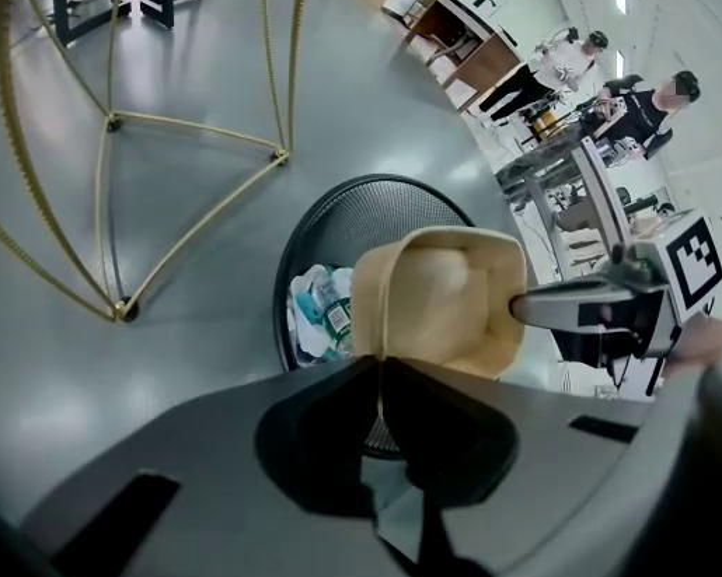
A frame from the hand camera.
Of the two, the point at (x=239, y=373) and the point at (x=404, y=137), which is closest to the camera?
the point at (x=239, y=373)
From where the camera stands, is the point at (x=209, y=317) or the point at (x=494, y=304) closer?
the point at (x=494, y=304)
Determine whether the point at (x=313, y=122) is positioned at a distance of less than 20 cm from the camera.
nope
Quick one: depth of the point at (x=532, y=161)? Round it.
approximately 93 cm
Please tell me the depth of the point at (x=243, y=146) as seen from the camera. Round it.
approximately 36 cm
